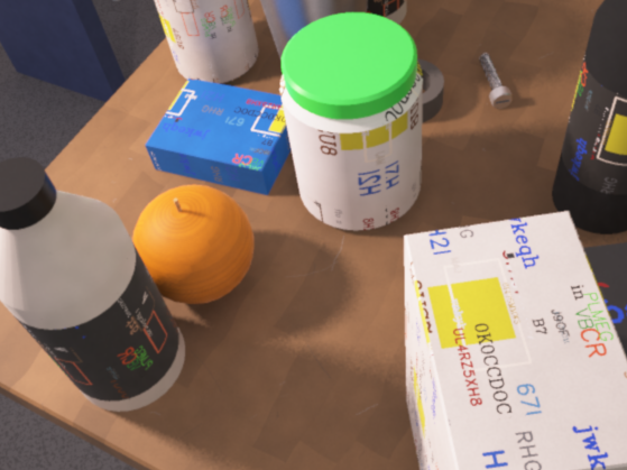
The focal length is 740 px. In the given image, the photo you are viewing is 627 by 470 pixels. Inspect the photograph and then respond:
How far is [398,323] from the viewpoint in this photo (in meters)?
0.44

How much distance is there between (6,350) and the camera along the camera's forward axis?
460 mm

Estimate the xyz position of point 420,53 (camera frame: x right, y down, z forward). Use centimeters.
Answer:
(8.4, -14.3, 57.8)

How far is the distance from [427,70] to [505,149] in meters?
0.08

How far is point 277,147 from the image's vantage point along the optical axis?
50.6 cm

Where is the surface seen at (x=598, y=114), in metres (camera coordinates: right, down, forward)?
(0.152, -0.064, 0.393)

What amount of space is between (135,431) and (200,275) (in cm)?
9.6

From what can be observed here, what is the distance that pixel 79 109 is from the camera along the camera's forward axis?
1.99 m

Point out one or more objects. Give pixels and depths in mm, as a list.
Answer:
- box (519, 397): 240 mm
- bolt (498, 91): 524 mm
- bottle (79, 287): 333 mm

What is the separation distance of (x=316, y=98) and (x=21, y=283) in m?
0.18

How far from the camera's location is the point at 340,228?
479 mm

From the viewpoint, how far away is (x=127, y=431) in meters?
0.42

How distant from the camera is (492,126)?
525 millimetres

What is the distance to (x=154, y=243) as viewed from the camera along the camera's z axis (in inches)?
16.49
